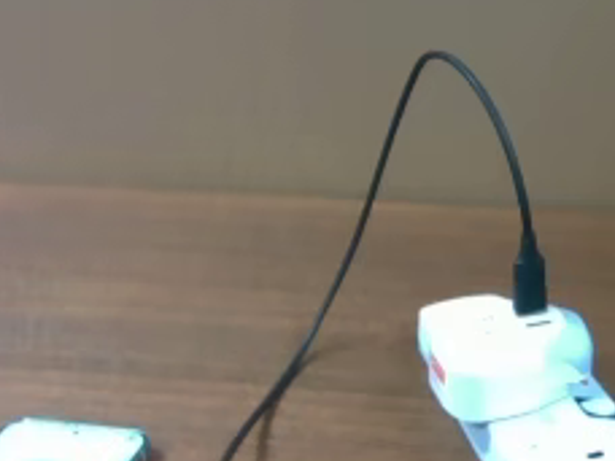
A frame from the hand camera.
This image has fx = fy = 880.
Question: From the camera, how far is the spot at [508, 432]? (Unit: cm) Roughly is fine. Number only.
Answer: 36

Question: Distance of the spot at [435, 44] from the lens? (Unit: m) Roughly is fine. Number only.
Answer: 0.60

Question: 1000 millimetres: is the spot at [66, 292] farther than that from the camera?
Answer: No

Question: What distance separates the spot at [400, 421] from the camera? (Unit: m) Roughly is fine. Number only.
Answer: 0.41

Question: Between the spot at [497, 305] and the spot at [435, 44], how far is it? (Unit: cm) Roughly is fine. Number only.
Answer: 27

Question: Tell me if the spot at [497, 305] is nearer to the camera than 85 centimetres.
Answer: Yes

